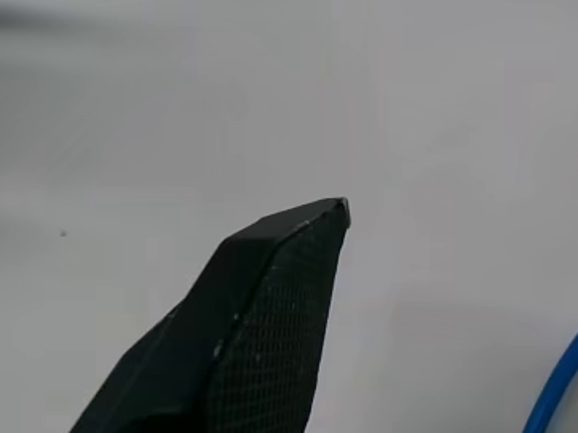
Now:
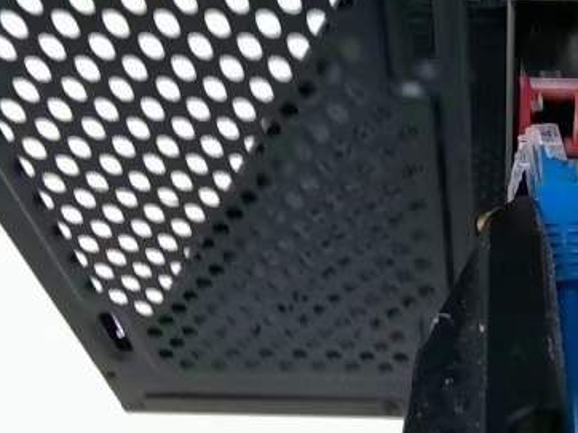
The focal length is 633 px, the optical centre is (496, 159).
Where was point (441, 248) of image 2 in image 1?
out of view
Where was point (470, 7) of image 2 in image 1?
out of view
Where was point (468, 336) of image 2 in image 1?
on the gripper
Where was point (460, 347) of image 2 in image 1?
on the gripper
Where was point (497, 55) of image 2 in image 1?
out of view
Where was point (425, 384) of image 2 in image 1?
on the gripper
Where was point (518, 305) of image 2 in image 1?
on the gripper
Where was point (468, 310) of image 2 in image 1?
on the gripper
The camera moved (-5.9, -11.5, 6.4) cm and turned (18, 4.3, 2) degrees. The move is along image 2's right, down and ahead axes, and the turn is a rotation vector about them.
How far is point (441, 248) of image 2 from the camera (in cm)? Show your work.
Same point in image 1: out of view, so can't triangulate
Depth by eye ≈ 17.7 cm
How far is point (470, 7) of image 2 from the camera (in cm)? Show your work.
Same point in image 1: out of view, so can't triangulate
Depth by eye ≈ 13.4 cm
